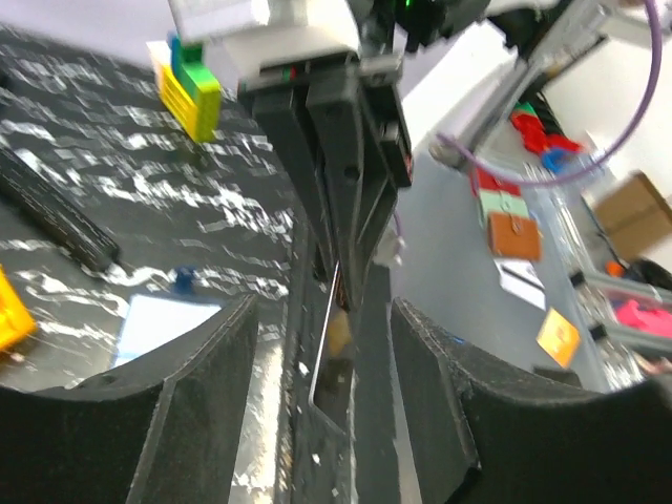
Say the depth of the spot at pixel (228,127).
approximately 66.5 cm
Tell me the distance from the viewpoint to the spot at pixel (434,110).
approximately 46.7 cm
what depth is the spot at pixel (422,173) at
approximately 77.7 cm
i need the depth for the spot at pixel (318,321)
approximately 52.7 cm
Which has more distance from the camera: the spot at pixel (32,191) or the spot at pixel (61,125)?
the spot at pixel (61,125)
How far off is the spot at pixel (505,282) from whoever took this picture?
approximately 68.6 cm
